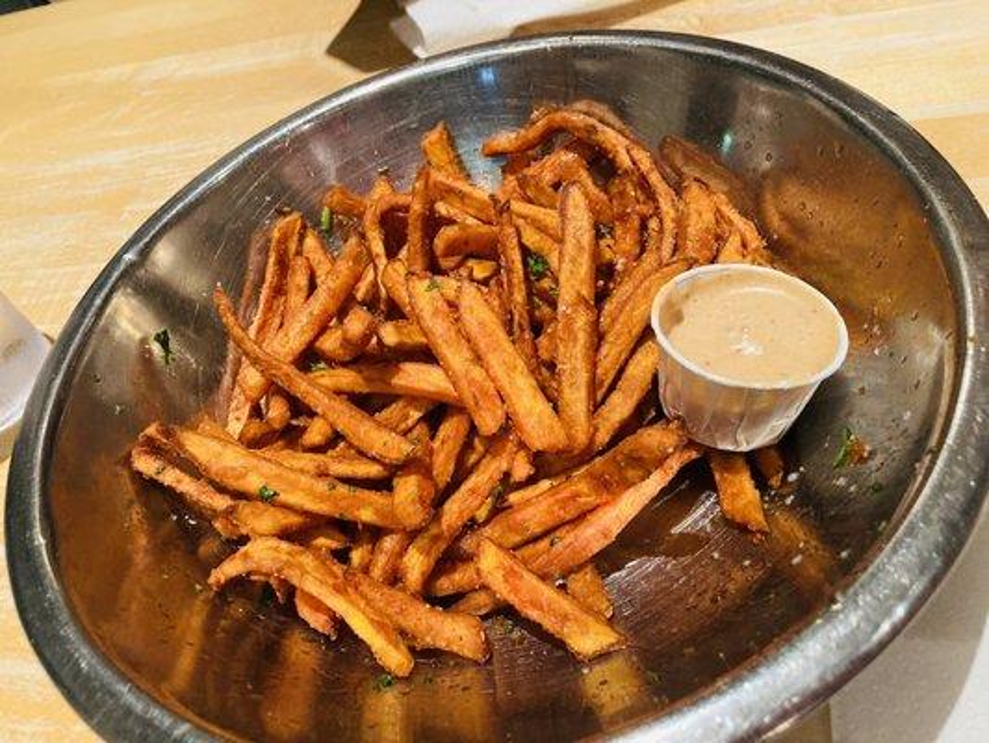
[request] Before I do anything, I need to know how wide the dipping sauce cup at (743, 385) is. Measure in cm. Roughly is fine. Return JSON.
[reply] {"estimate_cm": 6}
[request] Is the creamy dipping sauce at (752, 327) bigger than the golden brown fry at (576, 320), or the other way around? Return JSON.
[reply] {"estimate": "golden brown fry"}
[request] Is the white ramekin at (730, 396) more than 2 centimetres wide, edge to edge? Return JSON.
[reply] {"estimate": true}
